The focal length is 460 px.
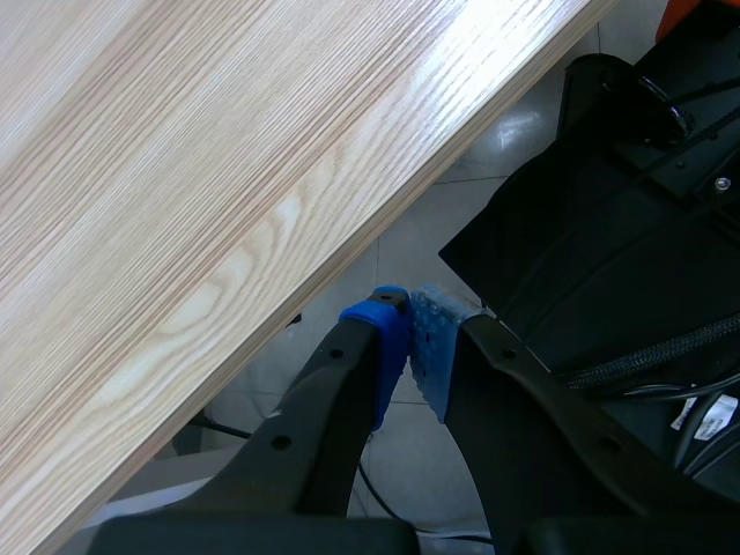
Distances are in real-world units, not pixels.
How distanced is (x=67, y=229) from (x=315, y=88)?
156mm

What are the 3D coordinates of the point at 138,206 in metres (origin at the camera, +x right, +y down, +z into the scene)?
(-0.118, -0.041, 0.226)

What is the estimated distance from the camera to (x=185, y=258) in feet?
0.683

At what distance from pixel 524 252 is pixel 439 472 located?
24.11 inches

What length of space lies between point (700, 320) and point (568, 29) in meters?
0.251

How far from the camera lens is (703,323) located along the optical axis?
318mm

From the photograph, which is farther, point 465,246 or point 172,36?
point 465,246

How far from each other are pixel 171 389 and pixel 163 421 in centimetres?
1.4

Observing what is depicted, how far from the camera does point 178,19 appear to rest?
243 millimetres

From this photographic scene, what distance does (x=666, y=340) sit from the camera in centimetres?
31.1

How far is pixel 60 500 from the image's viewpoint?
20.8 centimetres

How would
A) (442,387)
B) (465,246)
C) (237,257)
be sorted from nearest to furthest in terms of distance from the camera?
(442,387), (237,257), (465,246)

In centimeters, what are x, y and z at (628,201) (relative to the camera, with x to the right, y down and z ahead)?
(19.8, -6.7, 35.2)

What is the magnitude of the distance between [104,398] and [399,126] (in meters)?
0.181

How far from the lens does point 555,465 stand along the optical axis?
68mm

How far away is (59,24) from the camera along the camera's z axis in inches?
11.18

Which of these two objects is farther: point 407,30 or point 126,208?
point 126,208

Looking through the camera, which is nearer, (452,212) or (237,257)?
(237,257)

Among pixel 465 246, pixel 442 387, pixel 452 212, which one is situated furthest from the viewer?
pixel 452 212

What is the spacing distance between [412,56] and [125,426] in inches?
7.98

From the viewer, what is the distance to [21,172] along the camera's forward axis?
0.268 metres

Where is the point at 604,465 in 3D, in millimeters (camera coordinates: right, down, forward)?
(31, 24, 60)

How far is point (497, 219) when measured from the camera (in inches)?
15.33
